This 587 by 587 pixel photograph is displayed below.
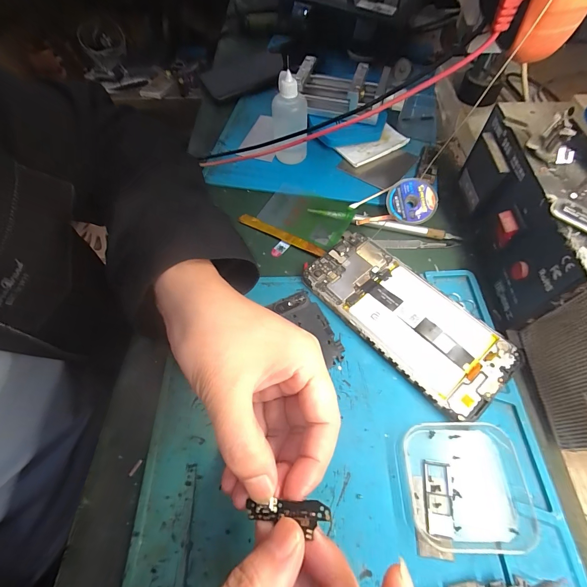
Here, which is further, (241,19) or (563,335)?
(241,19)

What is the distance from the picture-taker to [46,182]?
0.24m

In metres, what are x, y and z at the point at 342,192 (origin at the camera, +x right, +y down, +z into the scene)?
(0.051, -0.105, 0.320)

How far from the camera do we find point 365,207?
0.31m

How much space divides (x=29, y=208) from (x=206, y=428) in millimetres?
209

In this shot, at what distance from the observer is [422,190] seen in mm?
294

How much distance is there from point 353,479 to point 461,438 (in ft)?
0.24

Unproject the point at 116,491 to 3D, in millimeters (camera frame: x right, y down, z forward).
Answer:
(-112, 124, 194)

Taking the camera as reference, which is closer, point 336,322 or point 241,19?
point 336,322

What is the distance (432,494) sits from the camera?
184mm

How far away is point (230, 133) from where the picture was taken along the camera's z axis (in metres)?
0.38

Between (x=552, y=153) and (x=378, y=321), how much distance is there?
0.16m

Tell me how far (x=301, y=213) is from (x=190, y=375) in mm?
205

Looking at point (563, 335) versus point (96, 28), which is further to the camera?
point (96, 28)

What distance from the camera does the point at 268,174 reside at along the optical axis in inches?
13.33

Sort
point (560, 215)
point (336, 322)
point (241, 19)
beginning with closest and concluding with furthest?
point (560, 215), point (336, 322), point (241, 19)

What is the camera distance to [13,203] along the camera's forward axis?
0.22m

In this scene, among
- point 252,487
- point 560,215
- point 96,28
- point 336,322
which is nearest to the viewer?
point 252,487

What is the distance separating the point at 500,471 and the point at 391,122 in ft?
1.14

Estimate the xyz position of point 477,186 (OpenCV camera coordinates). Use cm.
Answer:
(15.4, -9.0, 25.8)

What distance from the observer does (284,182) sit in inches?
12.98

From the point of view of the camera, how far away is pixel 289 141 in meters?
0.29

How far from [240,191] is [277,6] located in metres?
0.40
